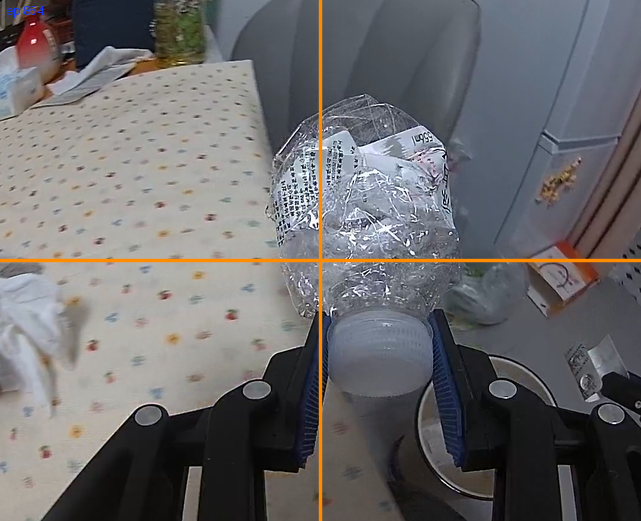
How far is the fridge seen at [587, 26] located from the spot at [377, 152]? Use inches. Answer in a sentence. The actual distance between the fridge seen at [587, 26] and the spot at [377, 152] is close to 33.1 in.
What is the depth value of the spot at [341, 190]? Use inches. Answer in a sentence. Measured from the camera, the spot at [341, 190] is 4.9 in away.
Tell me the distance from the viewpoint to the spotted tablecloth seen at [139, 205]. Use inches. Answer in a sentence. The photo places the spotted tablecloth seen at [139, 205] at a depth of 10.4 in.
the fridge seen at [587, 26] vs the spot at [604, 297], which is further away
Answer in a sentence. For the fridge seen at [587, 26] versus the spot at [604, 297], the deeper object is the spot at [604, 297].
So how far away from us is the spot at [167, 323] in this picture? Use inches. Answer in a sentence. The depth of the spot at [167, 323] is 7.8 in.
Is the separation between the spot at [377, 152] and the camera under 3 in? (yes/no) no
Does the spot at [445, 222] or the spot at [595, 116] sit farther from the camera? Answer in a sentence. Of the two, the spot at [445, 222] and the spot at [595, 116], the farther is the spot at [595, 116].
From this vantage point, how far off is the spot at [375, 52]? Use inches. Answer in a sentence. Measured from the camera, the spot at [375, 52] is 20.6 in away.
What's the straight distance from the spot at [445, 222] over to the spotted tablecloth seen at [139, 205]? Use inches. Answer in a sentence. As the crow flies, the spot at [445, 222] to the spotted tablecloth seen at [139, 205] is 9.3 in.
